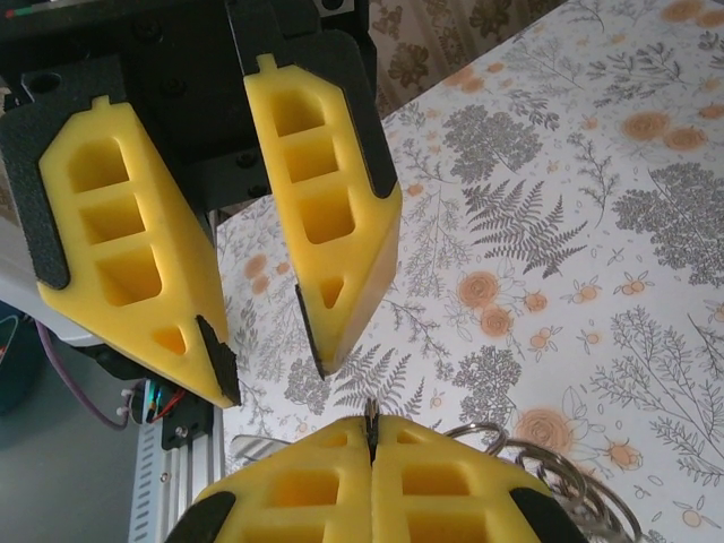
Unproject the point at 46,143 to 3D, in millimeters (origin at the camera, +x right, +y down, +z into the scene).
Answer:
(-64, -26, 88)

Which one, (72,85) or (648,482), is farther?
(648,482)

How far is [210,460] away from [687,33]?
0.704m

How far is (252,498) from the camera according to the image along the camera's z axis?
6.1 cm

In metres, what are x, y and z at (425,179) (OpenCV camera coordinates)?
(0.076, -0.116, 0.557)

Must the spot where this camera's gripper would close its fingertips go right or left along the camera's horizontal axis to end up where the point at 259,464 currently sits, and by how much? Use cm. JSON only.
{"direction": "left", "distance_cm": 1.8}

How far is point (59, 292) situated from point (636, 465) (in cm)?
35.3

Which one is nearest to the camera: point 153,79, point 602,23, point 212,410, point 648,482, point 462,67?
point 153,79

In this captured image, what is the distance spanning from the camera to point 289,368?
0.498m

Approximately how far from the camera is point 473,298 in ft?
1.422

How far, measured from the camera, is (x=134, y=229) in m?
0.093

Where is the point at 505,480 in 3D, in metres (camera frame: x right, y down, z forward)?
(0.021, 0.031, 0.065)

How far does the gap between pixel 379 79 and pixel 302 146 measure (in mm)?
664

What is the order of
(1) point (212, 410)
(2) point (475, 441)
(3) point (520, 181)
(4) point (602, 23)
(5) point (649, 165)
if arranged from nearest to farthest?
(2) point (475, 441) < (5) point (649, 165) < (3) point (520, 181) < (1) point (212, 410) < (4) point (602, 23)

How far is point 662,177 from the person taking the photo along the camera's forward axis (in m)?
0.406

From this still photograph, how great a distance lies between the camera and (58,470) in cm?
59.7

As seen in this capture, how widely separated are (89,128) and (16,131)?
14mm

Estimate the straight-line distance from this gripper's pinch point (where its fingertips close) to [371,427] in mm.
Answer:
12

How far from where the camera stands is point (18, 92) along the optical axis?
99mm

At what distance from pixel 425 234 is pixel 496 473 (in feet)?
1.475

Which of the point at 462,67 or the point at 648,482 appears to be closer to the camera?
the point at 648,482

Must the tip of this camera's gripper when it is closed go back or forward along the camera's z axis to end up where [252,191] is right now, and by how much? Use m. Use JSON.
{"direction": "forward", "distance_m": 0.054}

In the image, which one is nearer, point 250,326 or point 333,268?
point 333,268

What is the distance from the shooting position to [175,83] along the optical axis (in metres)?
0.110

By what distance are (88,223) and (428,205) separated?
18.38 inches

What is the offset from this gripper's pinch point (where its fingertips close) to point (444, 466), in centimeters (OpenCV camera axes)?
(1.1, -0.4, -2.3)

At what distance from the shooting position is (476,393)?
38.1 cm
